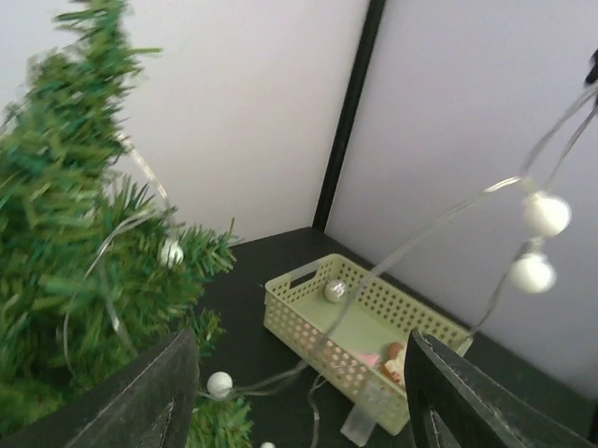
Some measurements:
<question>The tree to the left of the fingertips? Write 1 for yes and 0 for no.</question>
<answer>1</answer>
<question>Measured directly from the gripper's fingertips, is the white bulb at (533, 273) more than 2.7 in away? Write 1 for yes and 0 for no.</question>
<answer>1</answer>
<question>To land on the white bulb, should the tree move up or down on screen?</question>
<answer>up</answer>
